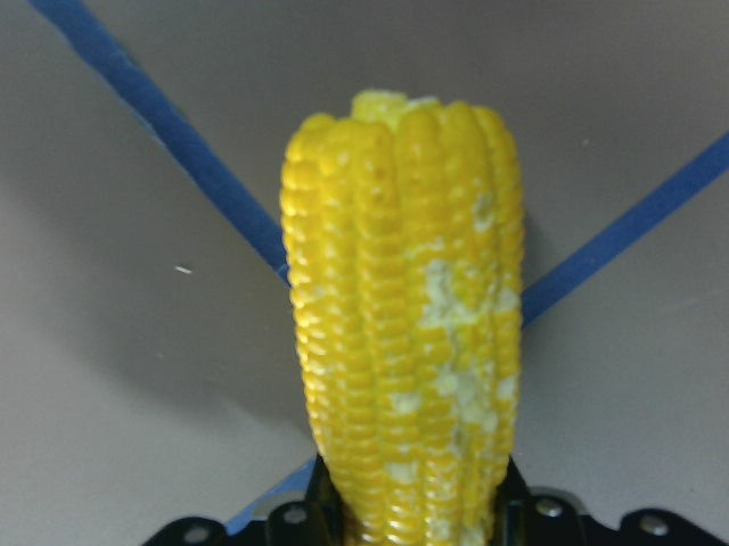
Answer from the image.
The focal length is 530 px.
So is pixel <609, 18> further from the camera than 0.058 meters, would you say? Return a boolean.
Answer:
True
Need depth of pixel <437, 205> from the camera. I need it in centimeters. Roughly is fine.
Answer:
10
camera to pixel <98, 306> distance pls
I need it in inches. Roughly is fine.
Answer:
6
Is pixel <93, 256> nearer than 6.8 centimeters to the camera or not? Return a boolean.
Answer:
False
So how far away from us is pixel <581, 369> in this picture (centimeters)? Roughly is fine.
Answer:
17
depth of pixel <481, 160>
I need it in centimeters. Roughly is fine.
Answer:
10
